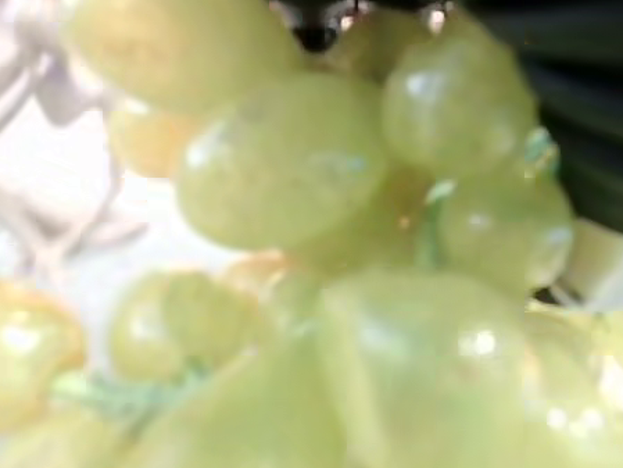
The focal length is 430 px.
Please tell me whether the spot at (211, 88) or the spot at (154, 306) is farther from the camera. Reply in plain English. I'd go with the spot at (154, 306).
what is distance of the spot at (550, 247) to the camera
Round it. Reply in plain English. It's about 2 inches away.
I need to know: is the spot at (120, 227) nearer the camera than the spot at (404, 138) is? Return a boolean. False
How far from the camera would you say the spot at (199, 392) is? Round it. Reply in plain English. Roughly 3 inches.
